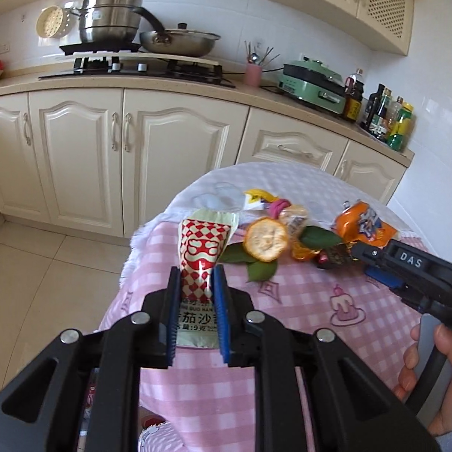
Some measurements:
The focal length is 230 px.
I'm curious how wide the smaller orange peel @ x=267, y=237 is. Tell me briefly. A gripper closing on the smaller orange peel @ x=267, y=237 needs an opening of about 45 mm.
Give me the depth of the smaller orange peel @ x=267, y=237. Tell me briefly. Measured from the camera, the smaller orange peel @ x=267, y=237 is 223 mm away.
